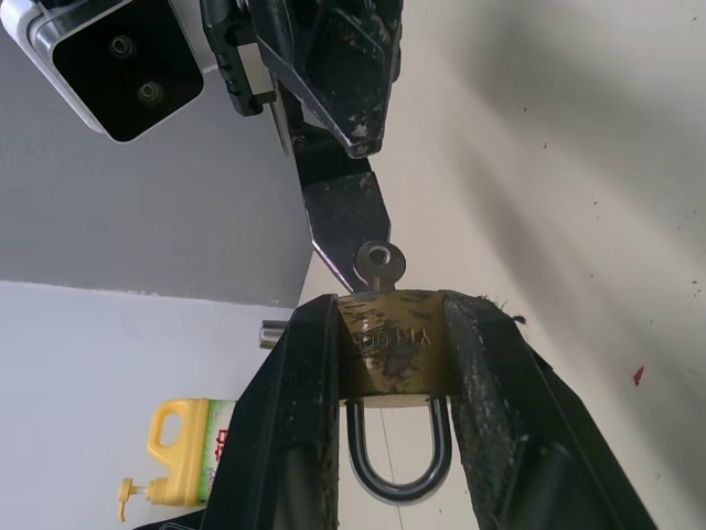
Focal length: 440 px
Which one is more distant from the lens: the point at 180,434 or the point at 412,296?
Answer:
The point at 180,434
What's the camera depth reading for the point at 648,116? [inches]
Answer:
About 5.4 in
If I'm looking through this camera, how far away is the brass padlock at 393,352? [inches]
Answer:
About 3.4 in
